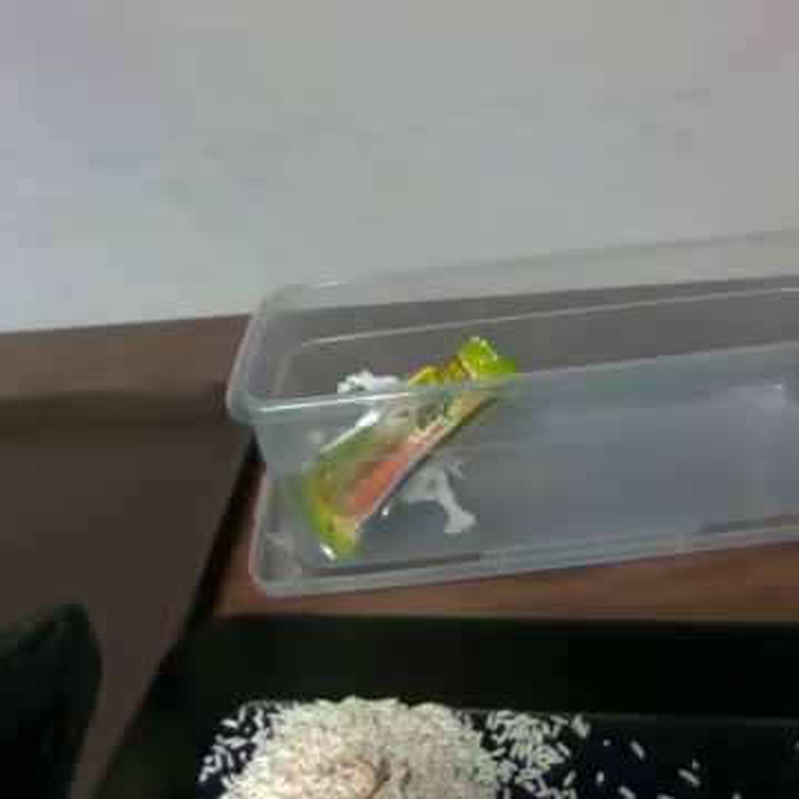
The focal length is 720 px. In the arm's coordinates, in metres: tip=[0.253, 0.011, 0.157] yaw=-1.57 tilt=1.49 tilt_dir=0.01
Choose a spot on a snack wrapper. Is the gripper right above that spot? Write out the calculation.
Snack wrapper: at (367, 462)
Where the gripper would land: below the image
Offset right in the image ≈ -0.045 m
Offset up in the image ≈ 0.211 m
Image right, in the arm's axes = (cos(yaw), sin(yaw)) = (cos(-1.57), sin(-1.57)) = (0.001, -1.000)
Image up, in the arm's axes = (-sin(yaw), cos(yaw)) = (1.000, 0.001)
Move = offset right · image right + offset up · image up = -0.045 · (0.001, -1.000) + 0.211 · (1.000, 0.001) = (0.211, 0.045) m
Target = tip + move = (0.253, 0.011) + (0.211, 0.045) = (0.464, 0.056) m
Distance to move = √(0.211² + 0.045²) = 0.216 m
Lined up (within 0.02 m)? 0.216 ≥ 0.02, so no
